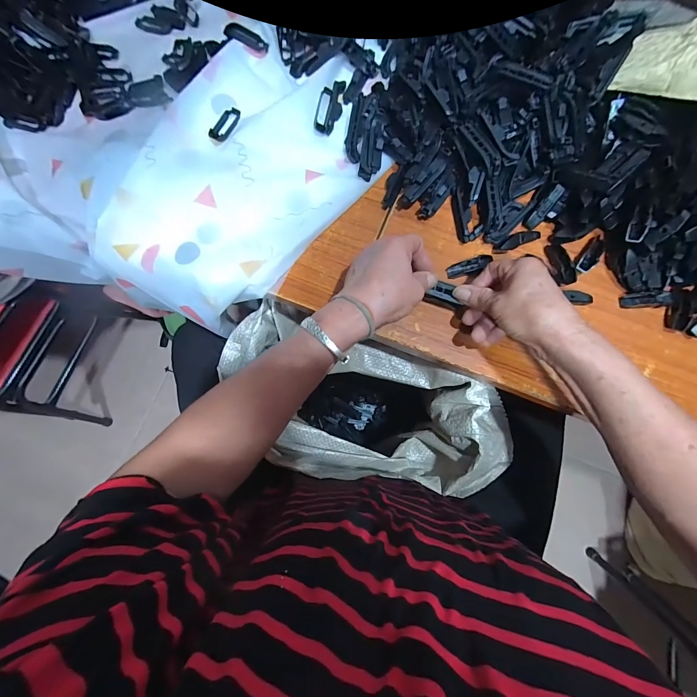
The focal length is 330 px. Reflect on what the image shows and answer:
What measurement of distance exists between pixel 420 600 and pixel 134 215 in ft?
1.59

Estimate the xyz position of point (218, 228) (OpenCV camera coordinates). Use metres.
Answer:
(-0.157, -0.145, 0.394)

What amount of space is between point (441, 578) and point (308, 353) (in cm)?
18.2

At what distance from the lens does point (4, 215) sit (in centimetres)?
38.8

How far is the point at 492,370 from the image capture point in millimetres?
371

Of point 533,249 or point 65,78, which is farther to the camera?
point 65,78

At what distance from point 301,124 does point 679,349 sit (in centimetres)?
51.6

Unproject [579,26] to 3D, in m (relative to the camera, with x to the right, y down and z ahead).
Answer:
(0.259, -0.360, 0.365)

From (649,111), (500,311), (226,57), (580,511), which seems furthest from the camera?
(580,511)

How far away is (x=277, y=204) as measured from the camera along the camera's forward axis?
0.39 metres

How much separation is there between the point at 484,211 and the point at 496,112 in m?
0.11

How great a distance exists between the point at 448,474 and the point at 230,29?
0.65 metres

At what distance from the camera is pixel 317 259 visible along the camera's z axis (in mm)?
399

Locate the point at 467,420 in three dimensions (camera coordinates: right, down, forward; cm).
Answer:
(14.2, 8.6, 39.0)

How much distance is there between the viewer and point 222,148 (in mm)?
395

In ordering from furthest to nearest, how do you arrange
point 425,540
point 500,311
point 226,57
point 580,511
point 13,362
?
point 580,511, point 13,362, point 226,57, point 500,311, point 425,540

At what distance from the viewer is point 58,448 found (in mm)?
1080

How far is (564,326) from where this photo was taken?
0.27 meters

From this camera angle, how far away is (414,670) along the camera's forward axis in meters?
0.16

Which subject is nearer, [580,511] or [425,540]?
[425,540]

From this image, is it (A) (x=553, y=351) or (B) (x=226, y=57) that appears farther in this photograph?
(B) (x=226, y=57)

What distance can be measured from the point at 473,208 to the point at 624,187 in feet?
0.52

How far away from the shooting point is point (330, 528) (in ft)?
0.72
